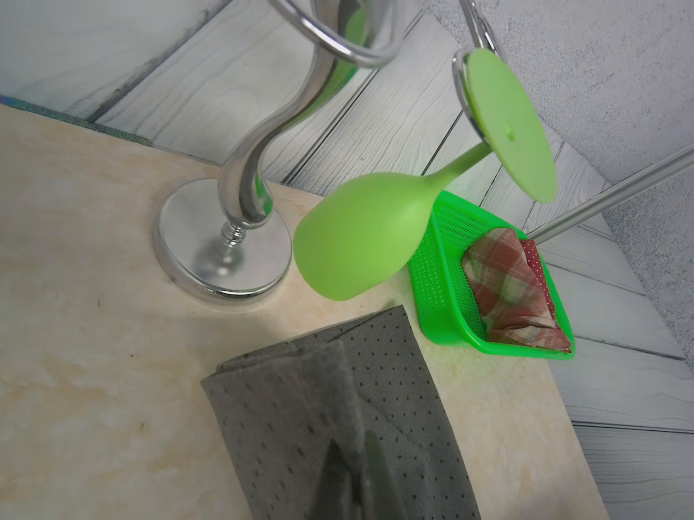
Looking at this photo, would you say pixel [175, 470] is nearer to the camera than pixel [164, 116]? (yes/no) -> yes
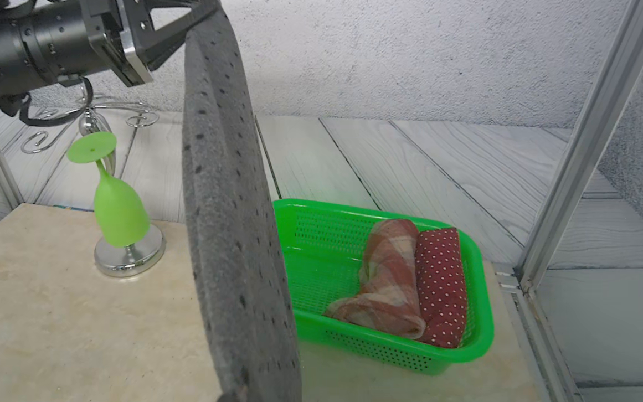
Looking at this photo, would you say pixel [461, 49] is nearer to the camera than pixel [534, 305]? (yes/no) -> yes
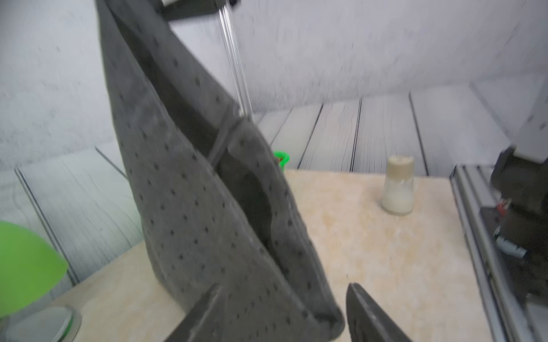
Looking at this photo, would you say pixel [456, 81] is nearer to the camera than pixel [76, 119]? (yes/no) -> no
